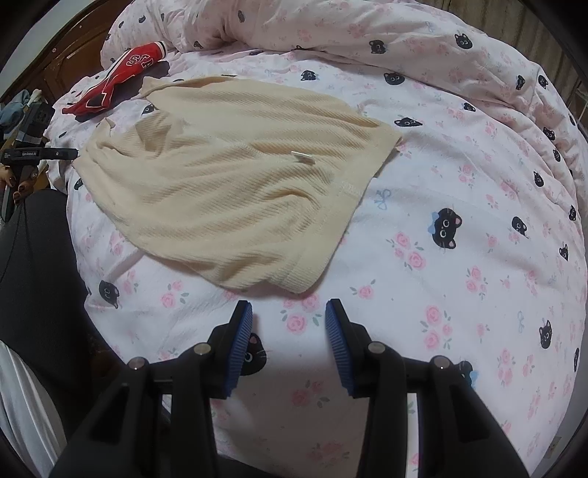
distance the pink cat-print bedsheet at (459,228) to the spot at (233,299): 18.4 centimeters
measured distance the spot at (226,79) to the spot at (161,149): 16.9 centimeters
farther of the spot at (226,79) and the spot at (233,299): The spot at (226,79)
farther object (the spot at (273,383) | the pink cat-print bedsheet at (459,228)): The pink cat-print bedsheet at (459,228)
depth reading for the spot at (397,294): 13.0 centimeters
the spot at (161,149)/the spot at (260,195) farther from lens: The spot at (161,149)
the spot at (104,201) depth estimate: 16.7 centimeters
